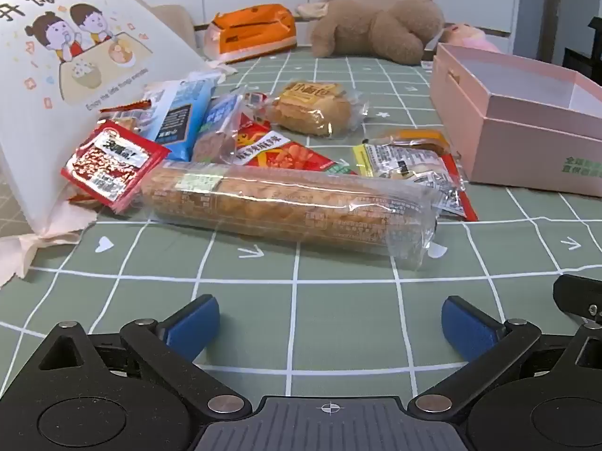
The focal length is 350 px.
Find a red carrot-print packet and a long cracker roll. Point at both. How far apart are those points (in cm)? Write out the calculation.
Red carrot-print packet: at (280, 154), depth ≈ 25.2 cm
Long cracker roll: at (280, 201), depth ≈ 17.7 cm
Gap in the image plane ≈ 3.9 cm
Depth gap = 25.2 - 17.7 = 7.5 cm
Straight-line distance = sqrt(gap in the image plane^2 + depth gap^2) = sqrt(3.9^2 + 7.5^2) = 8.5 cm
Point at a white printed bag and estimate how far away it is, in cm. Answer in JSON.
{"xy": [46, 70], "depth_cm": 21.4}
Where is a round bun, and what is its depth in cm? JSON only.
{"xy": [314, 107], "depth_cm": 28.1}
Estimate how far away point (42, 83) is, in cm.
20.9
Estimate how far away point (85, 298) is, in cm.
15.4
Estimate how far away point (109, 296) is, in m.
0.156
